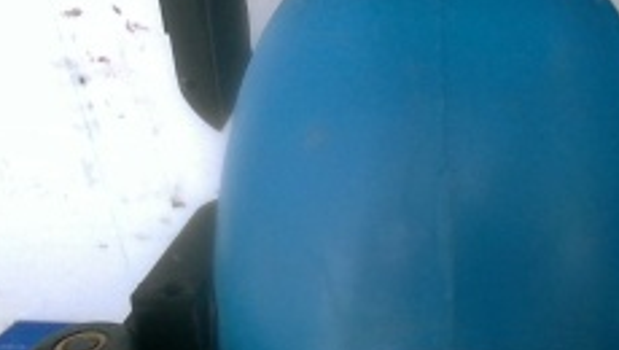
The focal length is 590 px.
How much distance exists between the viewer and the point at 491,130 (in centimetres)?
6.7

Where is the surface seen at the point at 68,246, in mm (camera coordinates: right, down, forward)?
(-137, 42, 346)

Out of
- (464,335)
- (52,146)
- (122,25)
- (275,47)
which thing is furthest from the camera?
(52,146)

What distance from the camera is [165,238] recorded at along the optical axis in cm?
32.7

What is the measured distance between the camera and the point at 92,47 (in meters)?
0.295

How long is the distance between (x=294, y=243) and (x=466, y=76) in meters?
0.029

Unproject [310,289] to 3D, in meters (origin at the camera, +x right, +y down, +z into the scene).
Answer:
(0.000, 0.013, 0.068)

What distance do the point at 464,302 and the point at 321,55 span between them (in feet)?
0.117

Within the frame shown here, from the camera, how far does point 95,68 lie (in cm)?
29.9

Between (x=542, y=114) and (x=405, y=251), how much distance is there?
0.91 inches

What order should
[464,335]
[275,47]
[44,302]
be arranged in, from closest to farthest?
[464,335], [275,47], [44,302]

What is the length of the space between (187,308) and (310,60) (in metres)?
0.036

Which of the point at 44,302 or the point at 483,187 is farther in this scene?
the point at 44,302

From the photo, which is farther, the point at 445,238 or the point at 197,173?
the point at 197,173

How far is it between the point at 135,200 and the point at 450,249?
0.280 meters

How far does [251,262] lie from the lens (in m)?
0.073

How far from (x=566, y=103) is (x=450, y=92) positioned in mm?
14

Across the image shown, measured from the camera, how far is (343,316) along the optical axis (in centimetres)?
6.6

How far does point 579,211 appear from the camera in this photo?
64 mm

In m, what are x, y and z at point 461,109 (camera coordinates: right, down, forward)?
(0.018, -0.008, 0.068)

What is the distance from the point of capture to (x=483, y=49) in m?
0.071

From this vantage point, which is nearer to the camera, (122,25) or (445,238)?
(445,238)

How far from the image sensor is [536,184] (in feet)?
0.213
